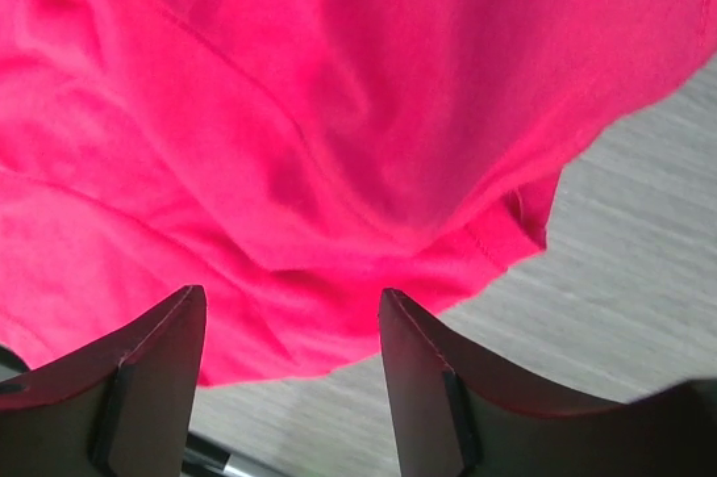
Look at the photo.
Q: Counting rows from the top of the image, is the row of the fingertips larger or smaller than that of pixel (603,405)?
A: The row number is smaller for the fingertips.
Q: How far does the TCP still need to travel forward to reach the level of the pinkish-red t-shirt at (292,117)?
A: I'd say 63 millimetres.
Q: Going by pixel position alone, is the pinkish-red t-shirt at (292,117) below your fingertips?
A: No.
